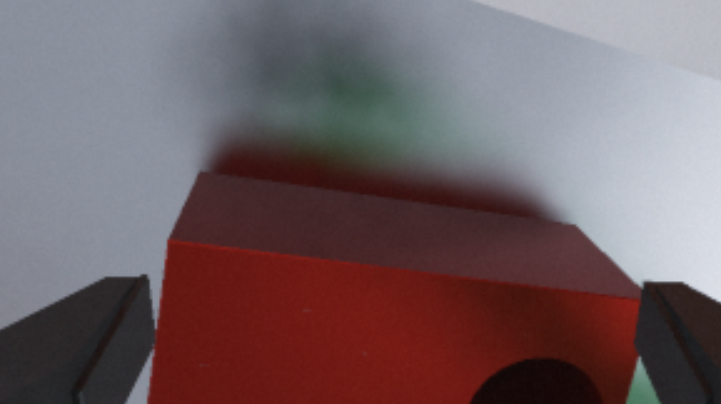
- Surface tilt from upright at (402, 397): 90°
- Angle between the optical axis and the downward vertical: 18°
